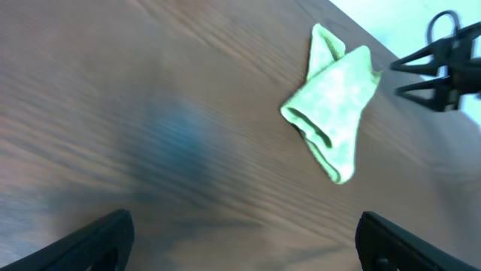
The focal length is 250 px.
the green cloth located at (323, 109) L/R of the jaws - Right
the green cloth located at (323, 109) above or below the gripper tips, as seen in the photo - Above
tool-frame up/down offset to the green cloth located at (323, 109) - Down 3 cm
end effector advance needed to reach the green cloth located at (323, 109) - 22 cm
